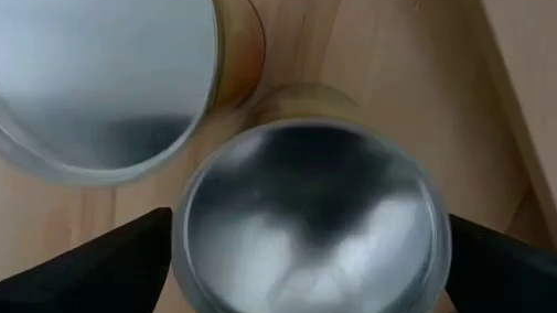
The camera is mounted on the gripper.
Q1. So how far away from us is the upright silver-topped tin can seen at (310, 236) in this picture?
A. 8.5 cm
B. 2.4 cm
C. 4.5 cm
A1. A.

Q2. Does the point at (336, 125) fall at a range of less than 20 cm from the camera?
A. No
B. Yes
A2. B.

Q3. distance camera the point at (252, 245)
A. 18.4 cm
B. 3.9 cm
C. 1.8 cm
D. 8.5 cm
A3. D.

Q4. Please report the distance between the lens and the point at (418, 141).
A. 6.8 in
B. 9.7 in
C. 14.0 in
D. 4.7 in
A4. A.

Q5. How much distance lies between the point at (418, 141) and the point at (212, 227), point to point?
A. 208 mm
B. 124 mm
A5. B.

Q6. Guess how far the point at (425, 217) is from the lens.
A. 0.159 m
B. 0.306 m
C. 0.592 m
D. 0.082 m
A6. D.

